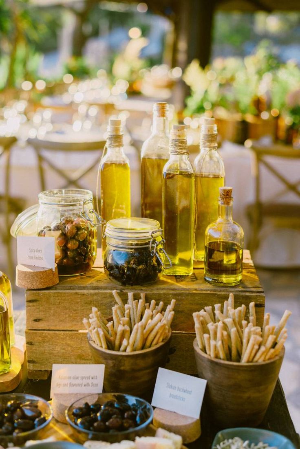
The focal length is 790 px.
The width of the clay pot of breadsticks at x=238, y=362 is 15 centimetres.
For the glass bottle of olive oil at x=179, y=204 versus the wooden crate, the larger object is the wooden crate.
A ruler laid along the clay pot of breadsticks at x=238, y=362 would read about 23 centimetres.
The breadth of the glass bottle of olive oil at x=179, y=204 is about 6 centimetres.
